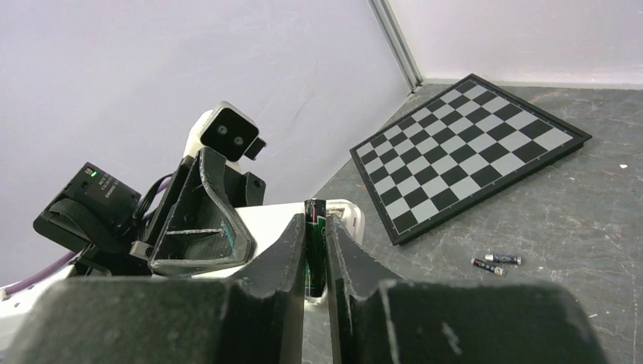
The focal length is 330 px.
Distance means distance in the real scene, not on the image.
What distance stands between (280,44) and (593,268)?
649 millimetres

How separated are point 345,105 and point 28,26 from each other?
0.607 m

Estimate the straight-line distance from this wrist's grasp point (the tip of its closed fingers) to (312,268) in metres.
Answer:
0.023

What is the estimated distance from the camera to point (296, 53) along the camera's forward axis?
0.724m

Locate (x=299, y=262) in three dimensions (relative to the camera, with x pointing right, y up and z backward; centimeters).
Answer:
(-0.6, -2.4, -9.8)

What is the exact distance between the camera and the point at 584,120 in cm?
49.7

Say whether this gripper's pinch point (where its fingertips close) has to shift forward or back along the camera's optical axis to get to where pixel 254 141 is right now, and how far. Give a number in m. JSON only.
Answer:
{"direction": "forward", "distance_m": 0.162}

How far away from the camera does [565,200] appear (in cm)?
43.0

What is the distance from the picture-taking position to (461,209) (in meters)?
0.492

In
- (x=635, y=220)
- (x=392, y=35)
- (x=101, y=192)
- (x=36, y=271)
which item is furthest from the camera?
(x=392, y=35)

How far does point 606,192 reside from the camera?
40.8cm

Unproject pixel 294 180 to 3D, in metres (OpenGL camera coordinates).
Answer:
(-0.062, 0.007, -0.811)

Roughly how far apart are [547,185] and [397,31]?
53.0 centimetres

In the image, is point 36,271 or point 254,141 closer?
point 254,141

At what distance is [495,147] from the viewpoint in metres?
0.530

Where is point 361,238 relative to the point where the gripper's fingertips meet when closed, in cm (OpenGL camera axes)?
(2.1, -0.9, -0.5)

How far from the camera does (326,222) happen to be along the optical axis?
0.451ft

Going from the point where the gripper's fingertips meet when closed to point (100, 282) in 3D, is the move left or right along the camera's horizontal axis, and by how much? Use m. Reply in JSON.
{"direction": "left", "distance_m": 0.022}

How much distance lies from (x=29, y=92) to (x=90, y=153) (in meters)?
0.124

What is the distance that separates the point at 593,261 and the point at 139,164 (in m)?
0.719

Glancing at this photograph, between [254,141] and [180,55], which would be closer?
[254,141]

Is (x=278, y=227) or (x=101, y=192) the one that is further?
(x=101, y=192)

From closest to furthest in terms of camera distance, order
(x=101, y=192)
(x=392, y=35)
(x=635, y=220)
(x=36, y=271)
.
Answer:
(x=101, y=192), (x=635, y=220), (x=36, y=271), (x=392, y=35)

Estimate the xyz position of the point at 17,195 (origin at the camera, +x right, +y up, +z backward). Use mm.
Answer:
(-512, -21, -551)

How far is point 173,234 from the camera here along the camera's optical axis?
22.2 cm

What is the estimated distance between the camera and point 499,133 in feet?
1.791

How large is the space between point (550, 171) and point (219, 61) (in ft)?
1.992
